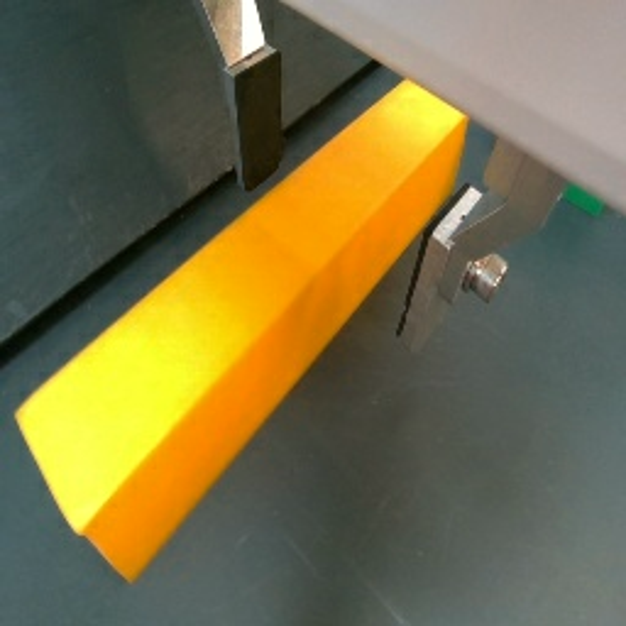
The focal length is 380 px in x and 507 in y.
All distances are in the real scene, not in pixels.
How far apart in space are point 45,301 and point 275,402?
0.104 metres

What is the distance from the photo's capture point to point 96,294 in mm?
177

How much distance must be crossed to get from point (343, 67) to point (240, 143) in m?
0.158

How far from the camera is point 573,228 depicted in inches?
7.64

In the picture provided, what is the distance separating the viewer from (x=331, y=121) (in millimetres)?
250

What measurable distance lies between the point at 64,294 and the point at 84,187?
0.122 ft

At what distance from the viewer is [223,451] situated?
12.9cm

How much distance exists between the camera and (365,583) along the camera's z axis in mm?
116

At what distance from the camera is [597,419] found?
0.141m

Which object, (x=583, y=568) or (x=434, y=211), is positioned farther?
(x=434, y=211)

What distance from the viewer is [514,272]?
0.179 metres

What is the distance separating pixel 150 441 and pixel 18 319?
9.7cm

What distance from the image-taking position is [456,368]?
0.154m

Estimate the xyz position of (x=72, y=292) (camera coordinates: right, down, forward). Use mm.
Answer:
(-109, -8, 178)

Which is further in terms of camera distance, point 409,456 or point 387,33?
point 409,456

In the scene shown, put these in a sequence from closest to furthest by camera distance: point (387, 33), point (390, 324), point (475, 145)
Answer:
point (387, 33) < point (390, 324) < point (475, 145)

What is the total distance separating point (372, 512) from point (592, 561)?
0.223ft

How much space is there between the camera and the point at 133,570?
0.115 meters

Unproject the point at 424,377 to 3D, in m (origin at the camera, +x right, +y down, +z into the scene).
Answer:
(0.047, 0.018, 0.152)

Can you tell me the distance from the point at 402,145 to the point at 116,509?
14.8 centimetres

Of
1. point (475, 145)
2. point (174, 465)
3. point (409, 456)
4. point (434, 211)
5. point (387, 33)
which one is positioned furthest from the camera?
point (475, 145)

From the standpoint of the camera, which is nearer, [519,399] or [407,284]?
[519,399]

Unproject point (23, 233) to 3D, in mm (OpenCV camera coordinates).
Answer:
(-118, -26, 158)
